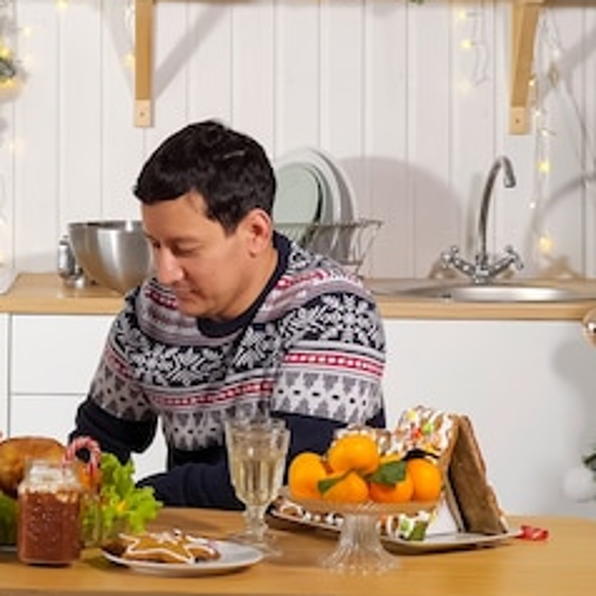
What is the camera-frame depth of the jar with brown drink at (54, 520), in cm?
240.8
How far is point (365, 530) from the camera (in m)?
2.42
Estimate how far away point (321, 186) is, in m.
4.73
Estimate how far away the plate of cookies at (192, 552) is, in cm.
241.0
